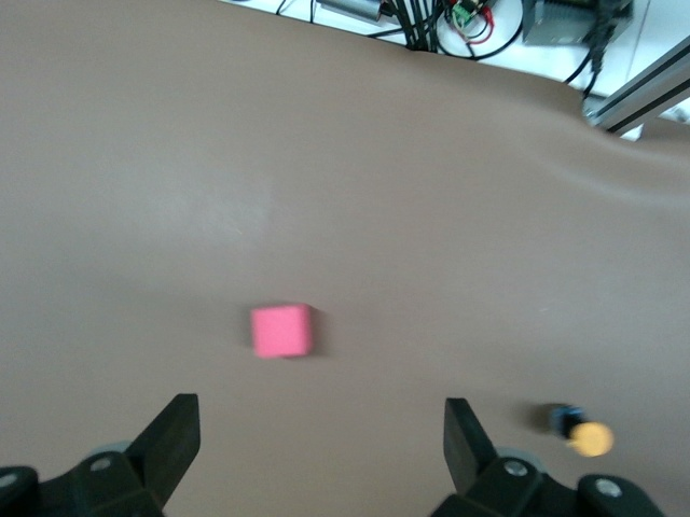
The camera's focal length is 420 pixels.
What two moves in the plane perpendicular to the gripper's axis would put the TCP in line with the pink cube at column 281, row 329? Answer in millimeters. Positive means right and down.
-73, 51
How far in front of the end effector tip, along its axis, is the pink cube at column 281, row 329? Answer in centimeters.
35
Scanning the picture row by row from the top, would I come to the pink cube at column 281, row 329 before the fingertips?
yes
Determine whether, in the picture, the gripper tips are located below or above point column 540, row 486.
above
